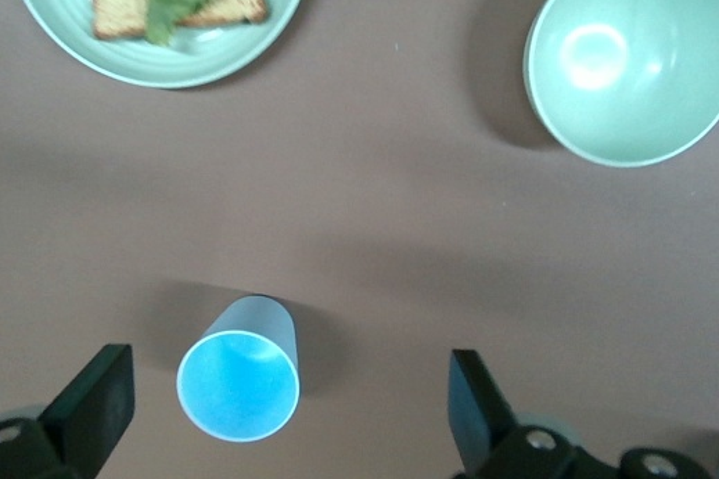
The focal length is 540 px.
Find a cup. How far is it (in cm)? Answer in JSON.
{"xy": [236, 375], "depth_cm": 39.4}
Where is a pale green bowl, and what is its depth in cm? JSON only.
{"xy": [636, 47], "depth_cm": 37.0}
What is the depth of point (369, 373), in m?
0.428
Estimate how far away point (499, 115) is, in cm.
39.2
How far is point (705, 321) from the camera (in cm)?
42.3
